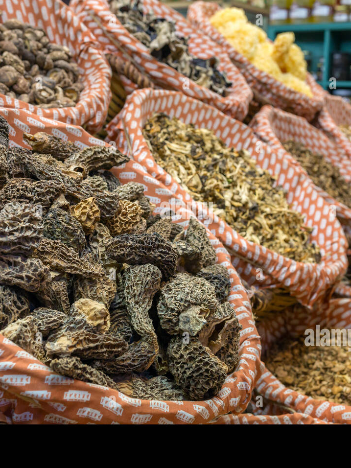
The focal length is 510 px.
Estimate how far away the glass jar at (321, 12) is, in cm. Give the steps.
Edges: (311, 11), (333, 11)
Actual size ≈ 20.1 cm
Size in pixels = 333 - 311 = 22 px
Depth = focal length × actual size / size in pixels = 510 × 20.1 / 22 = 466.0 cm
